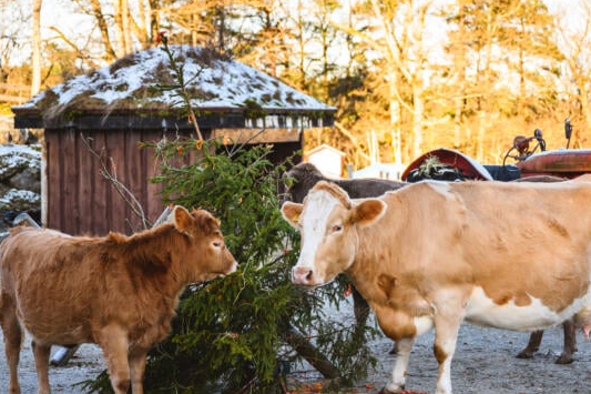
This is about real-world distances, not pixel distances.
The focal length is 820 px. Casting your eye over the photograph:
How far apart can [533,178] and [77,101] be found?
8.60 meters

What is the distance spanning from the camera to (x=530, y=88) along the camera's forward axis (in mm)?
40833

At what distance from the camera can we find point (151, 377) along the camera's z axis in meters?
6.35

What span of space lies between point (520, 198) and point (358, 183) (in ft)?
7.36

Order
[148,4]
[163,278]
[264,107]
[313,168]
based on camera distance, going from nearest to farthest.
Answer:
[163,278], [313,168], [264,107], [148,4]

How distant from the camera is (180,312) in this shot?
633 cm

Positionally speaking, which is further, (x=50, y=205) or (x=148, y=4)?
(x=148, y=4)

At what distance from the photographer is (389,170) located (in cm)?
3166

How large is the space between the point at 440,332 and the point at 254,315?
4.76ft

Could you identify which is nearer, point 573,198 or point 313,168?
point 573,198

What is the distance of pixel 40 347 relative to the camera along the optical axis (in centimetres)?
618

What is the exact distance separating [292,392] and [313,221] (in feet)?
5.37

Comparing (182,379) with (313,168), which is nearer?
(182,379)

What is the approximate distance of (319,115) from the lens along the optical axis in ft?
53.3

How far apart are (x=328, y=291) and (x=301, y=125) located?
8.87 metres

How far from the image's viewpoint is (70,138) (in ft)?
50.1

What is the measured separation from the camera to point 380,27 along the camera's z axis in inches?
1590

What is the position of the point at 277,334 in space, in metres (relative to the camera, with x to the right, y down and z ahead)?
(-0.14, 1.09, 6.46)

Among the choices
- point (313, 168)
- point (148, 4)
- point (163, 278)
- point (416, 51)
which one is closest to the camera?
point (163, 278)

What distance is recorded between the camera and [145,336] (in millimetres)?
5824

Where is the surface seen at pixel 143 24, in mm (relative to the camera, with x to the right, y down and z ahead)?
(-5610, -6358, 30529)

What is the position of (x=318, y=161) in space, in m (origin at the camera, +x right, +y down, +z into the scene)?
(0.87, -1.32, 30.48)

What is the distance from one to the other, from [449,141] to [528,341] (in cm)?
3370
